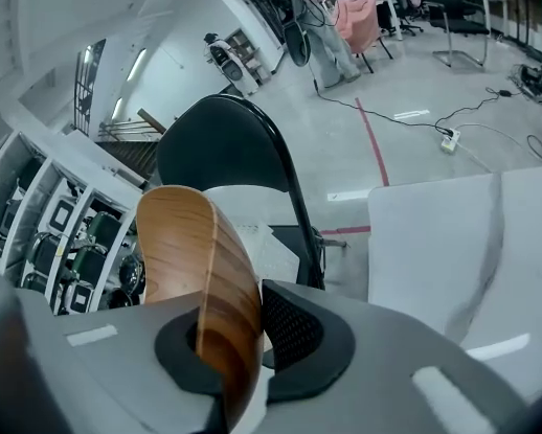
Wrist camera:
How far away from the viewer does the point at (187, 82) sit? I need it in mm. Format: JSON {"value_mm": 2978}
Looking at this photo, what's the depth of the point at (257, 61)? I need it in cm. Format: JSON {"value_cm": 231.1}
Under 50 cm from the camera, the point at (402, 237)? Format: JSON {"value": true}
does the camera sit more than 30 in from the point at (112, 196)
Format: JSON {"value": true}
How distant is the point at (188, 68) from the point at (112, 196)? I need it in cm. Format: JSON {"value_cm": 382.7}
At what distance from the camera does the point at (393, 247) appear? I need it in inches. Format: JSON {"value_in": 11.1}
